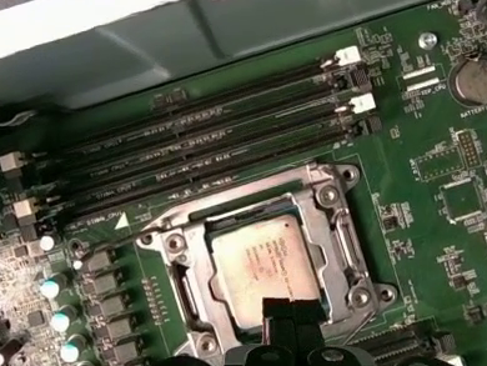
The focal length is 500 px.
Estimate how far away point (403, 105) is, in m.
0.22
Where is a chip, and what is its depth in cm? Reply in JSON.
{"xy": [261, 257], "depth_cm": 21.1}
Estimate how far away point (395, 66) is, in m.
0.22
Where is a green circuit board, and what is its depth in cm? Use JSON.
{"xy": [463, 201], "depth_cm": 22.0}
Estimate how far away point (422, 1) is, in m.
0.21
